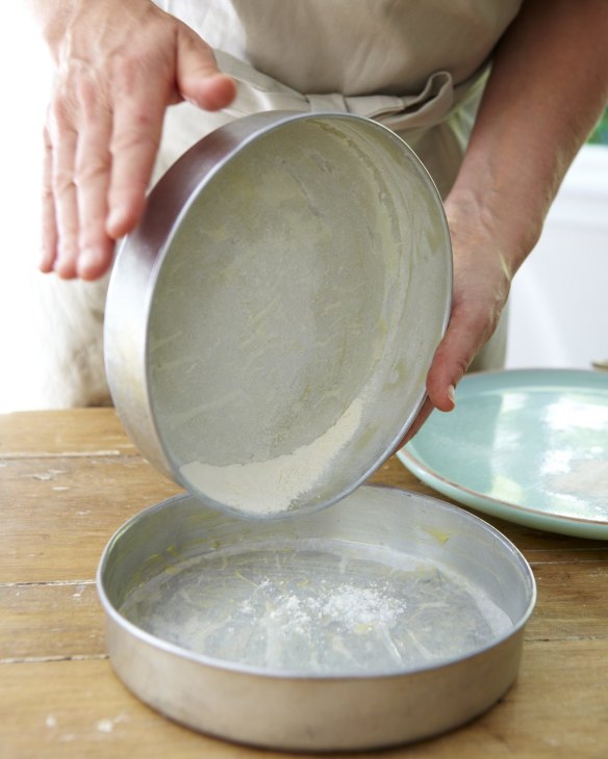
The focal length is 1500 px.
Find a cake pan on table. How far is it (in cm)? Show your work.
Pixel: (317, 620)
Opposite edges: (107, 617), (526, 620)
Span in pixels = sqrt((526 - 107)^2 + (620 - 617)^2) = 419 px
Physical span: about 19.8 cm
Distance = focal length * physical span / span in pixels = 1500 * 19.8 / 419 = 70.9 cm
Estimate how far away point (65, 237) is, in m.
0.654
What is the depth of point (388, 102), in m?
0.945
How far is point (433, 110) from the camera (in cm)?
96.5
